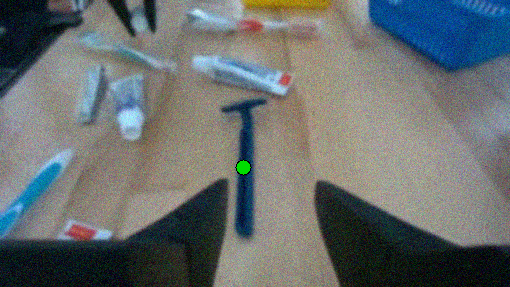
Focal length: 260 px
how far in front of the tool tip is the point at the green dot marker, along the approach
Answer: 0.073 metres
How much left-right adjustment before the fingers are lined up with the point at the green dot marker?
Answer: left 0.018 metres
